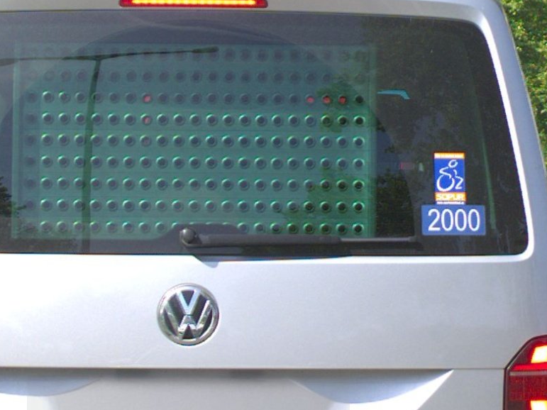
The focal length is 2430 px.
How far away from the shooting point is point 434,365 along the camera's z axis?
5.40m

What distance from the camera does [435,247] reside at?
530cm

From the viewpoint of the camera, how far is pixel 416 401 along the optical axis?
5.45 m

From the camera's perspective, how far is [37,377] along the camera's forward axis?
17.7 feet

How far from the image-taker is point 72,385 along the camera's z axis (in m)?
5.38

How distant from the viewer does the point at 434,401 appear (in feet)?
17.8
